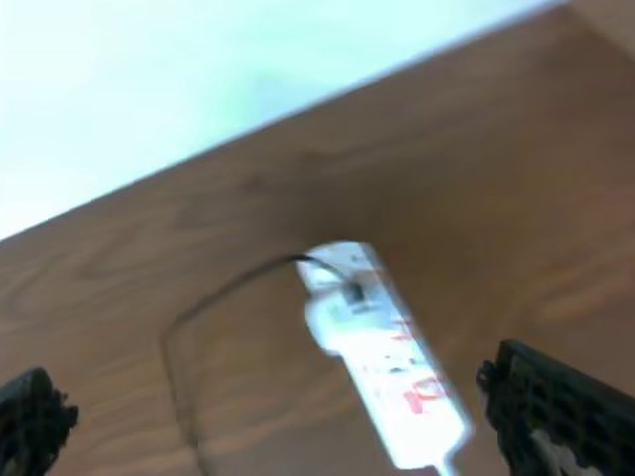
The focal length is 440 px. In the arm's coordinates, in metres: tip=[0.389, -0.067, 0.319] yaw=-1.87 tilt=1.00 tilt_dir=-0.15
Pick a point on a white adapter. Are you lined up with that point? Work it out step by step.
White adapter: at (364, 330)
Going straight down, the gripper lands at: (342, 471)
Offset right in the picture: about 0.030 m
Offset up in the picture: about 0.102 m
Picture right, in the arm's axes = (cos(yaw), sin(yaw)) = (cos(-1.87), sin(-1.87)) = (-0.295, -0.956)
Picture up, in the arm's axes = (-sin(yaw), cos(yaw)) = (0.956, -0.295)
Move = offset right * picture right + offset up * picture up = 0.030 * (-0.295, -0.956) + 0.102 * (0.956, -0.295) = (0.089, -0.059) m
New position = tip + move = (0.389, -0.067) + (0.089, -0.059) = (0.478, -0.126) m
Length of the move = sqrt(0.089^2 + (-0.059)^2) = 0.107 m
Lined up (within 0.02 m)? 0.107 >= 0.02, so no
